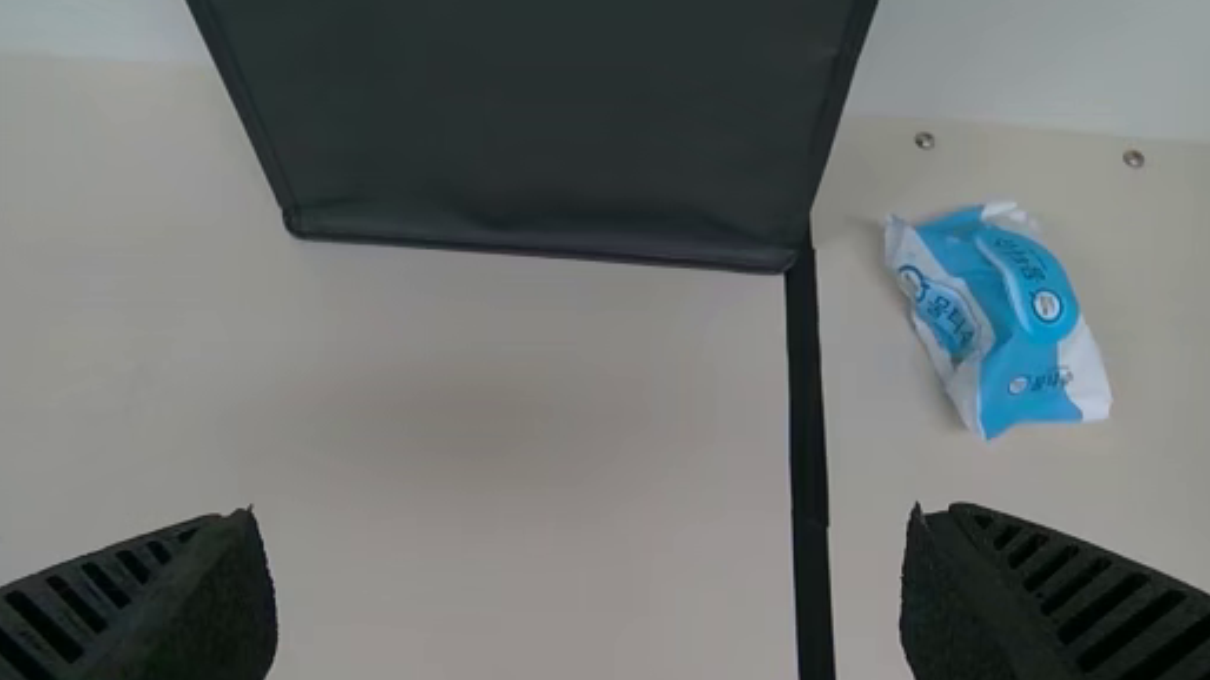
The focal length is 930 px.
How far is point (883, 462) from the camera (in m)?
0.490
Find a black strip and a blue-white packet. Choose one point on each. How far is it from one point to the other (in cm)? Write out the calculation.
Black strip: at (806, 387), depth ~ 50.6 cm
Blue-white packet: at (999, 323), depth ~ 46.4 cm
Difference in the image plane ~ 9.5 cm
Depth difference = 50.6 - 46.4 = 4.2 cm
Straight-line distance = sqrt(difference in the image plane**2 + depth difference**2) = sqrt(9.5**2 + 4.2**2) = 10.4 cm
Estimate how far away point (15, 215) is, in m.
0.515
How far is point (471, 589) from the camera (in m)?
0.442
